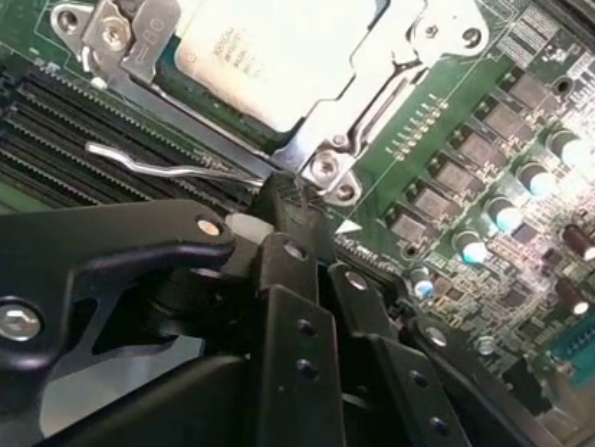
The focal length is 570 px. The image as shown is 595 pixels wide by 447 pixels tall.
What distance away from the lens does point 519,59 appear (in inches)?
6.50

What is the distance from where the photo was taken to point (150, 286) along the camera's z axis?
4.08 inches

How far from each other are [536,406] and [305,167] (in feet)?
0.39

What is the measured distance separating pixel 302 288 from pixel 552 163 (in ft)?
0.36

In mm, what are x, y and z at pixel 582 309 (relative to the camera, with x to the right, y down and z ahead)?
(94, 29, 196)

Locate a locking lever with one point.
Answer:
[168, 170]

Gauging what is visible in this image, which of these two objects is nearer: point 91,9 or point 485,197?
point 91,9

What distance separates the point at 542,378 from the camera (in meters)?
0.21

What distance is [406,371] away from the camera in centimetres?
9.4

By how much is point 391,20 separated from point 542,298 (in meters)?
0.12

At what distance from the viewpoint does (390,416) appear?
8.6cm

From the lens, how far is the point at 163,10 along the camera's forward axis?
0.14 metres

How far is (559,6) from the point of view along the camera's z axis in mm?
158

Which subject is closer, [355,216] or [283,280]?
[283,280]

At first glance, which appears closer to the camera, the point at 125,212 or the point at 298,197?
the point at 125,212

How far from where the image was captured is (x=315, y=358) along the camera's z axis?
0.280 feet

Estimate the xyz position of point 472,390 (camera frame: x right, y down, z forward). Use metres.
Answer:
(0.032, 0.031, 0.107)

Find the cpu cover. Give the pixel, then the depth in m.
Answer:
(115, 22), 0.146 m

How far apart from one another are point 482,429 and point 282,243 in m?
0.05
